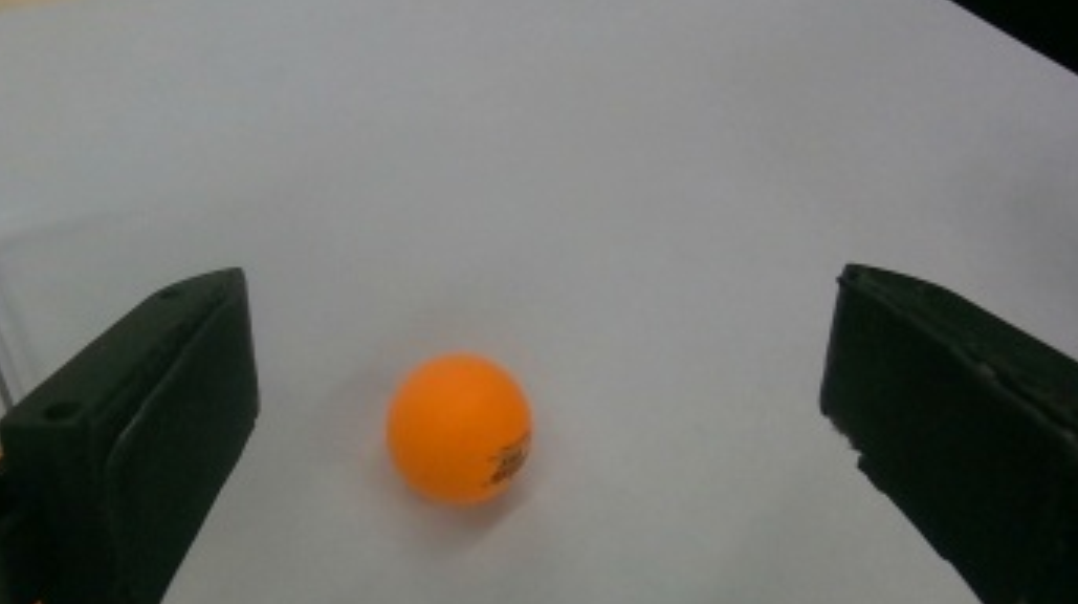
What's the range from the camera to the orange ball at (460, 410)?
approx. 17.4 cm
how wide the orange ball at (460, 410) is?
approx. 3.7 cm
